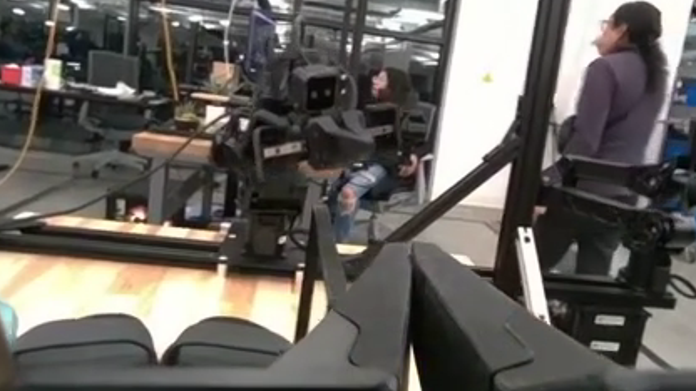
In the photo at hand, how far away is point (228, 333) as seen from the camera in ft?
1.264

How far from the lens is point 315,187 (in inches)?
30.37

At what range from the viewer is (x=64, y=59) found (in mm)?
4401

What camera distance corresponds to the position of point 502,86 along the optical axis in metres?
4.454

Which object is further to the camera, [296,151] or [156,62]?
[156,62]

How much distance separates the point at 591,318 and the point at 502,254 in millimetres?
173

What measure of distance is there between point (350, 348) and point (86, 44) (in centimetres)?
496.6

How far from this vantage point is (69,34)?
4367 mm

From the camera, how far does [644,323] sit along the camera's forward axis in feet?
2.761

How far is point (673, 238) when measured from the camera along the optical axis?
81.1 centimetres

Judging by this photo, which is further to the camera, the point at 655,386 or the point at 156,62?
the point at 156,62

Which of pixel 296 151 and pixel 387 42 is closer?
pixel 296 151

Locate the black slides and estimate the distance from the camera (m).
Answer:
(143, 343), 0.370 m

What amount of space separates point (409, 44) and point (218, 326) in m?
4.521

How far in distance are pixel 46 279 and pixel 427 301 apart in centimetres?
71.3

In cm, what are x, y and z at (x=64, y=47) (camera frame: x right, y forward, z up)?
(-229.7, 438.5, 120.4)

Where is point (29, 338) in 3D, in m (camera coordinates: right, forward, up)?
(-0.198, 0.345, -0.089)

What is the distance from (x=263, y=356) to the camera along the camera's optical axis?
1.179 ft
